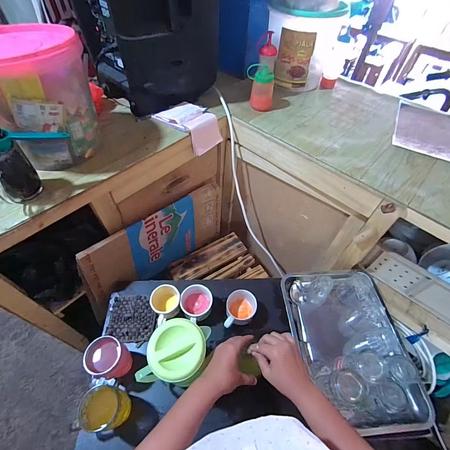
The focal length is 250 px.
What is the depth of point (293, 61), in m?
0.844
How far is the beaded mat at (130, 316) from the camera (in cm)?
68.9
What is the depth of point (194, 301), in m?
0.664
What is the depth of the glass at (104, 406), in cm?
52.9
